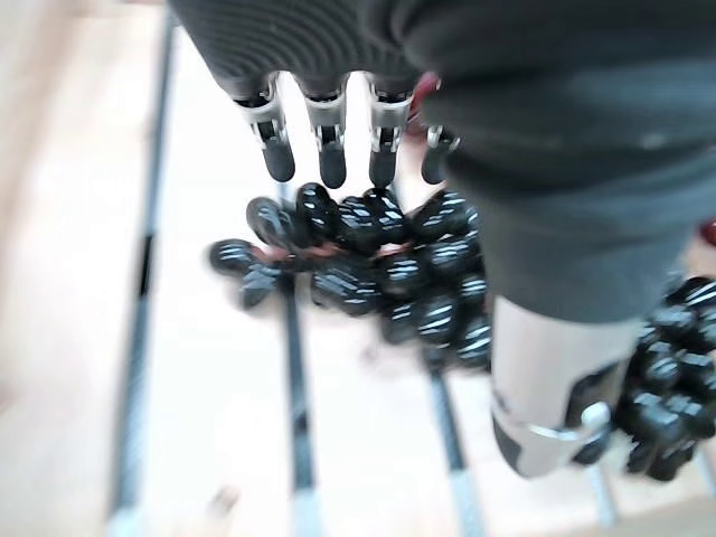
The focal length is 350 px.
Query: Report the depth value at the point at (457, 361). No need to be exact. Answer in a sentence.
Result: Seen from the camera, the point at (457, 361) lies at a depth of 191 mm.
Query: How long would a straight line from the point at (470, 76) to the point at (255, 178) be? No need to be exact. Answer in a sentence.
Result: Taking depth into account, the point at (470, 76) and the point at (255, 178) are 211 mm apart.
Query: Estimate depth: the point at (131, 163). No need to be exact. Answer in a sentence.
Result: The z-distance from the camera to the point at (131, 163) is 232 mm.
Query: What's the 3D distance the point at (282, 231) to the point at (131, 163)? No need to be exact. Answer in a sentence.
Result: In the real scene, the point at (282, 231) and the point at (131, 163) are separated by 130 mm, point to point.
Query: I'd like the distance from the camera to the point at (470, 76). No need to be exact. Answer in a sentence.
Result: The z-distance from the camera to the point at (470, 76) is 52 mm.
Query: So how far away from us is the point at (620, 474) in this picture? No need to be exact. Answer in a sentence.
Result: The range from the camera to the point at (620, 474) is 191 mm.
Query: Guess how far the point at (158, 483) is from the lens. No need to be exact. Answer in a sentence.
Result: The depth at the point at (158, 483) is 167 mm.
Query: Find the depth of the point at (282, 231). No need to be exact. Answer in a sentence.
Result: The z-distance from the camera to the point at (282, 231) is 187 mm.
